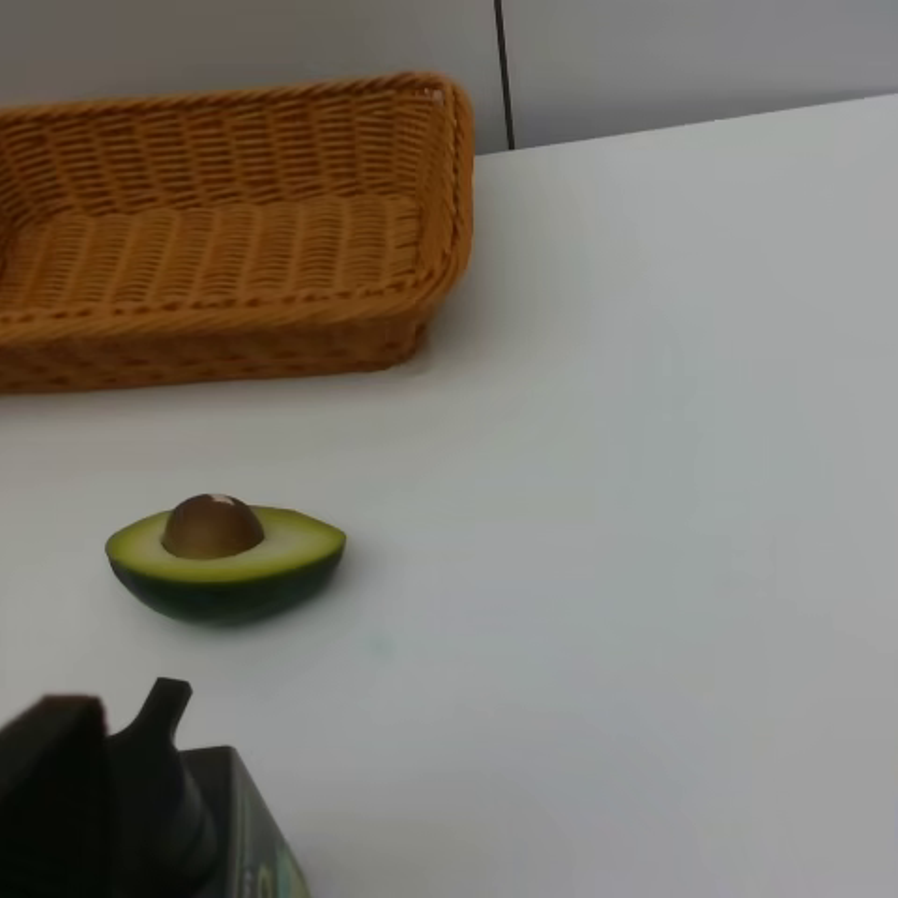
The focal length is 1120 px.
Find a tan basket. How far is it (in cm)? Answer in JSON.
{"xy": [277, 232], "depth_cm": 63.3}
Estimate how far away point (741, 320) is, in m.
0.55
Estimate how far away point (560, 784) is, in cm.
39.8
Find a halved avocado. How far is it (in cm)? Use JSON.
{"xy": [247, 584], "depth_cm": 42.7}
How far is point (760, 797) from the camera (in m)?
0.39
